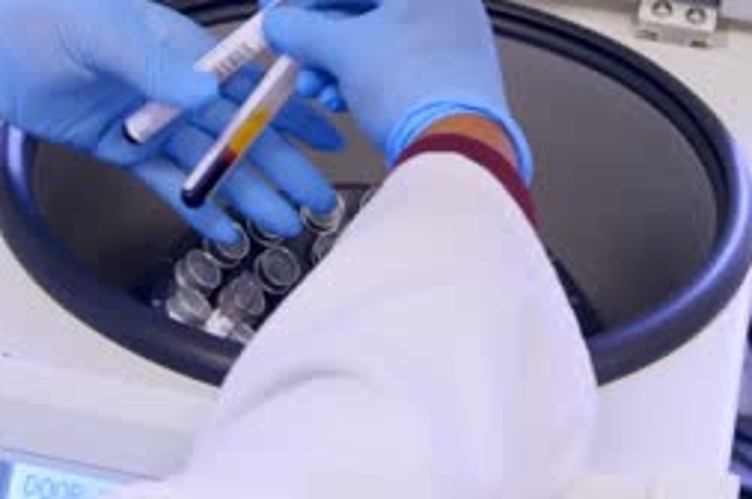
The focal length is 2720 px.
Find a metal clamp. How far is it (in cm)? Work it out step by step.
Location: (679, 19)
Opposite edges: (637, 10), (714, 25)
Apparent size = √((714 − 637)² + (25 − 10)²) = 78 px
Real size ≈ 4.0 cm
Distance = focal length × real size ÷ apparent size = 2720 × 4.0 ÷ 78 = 139.5 cm
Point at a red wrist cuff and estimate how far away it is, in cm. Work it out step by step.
Location: (483, 161)
Opposite edges: (423, 138), (533, 197)
Apparent size = √((533 − 423)² + (197 − 138)²) = 125 px
Real size ≈ 5.3 cm
Distance = focal length × real size ÷ apparent size = 2720 × 5.3 ÷ 125 = 115.3 cm
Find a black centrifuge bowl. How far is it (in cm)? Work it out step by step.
Location: (592, 197)
Opposite edges: (4, 227), (747, 179)
Apparent size = √((747 − 4)² + (227 − 179)²) = 745 px
Real size ≈ 37.6 cm
Distance = focal length × real size ÷ apparent size = 2720 × 37.6 ÷ 745 = 137.3 cm
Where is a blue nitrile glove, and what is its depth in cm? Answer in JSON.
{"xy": [111, 78], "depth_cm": 131.5}
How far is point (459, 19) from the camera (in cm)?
126.6
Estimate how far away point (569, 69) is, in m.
1.383
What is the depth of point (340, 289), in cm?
109.1
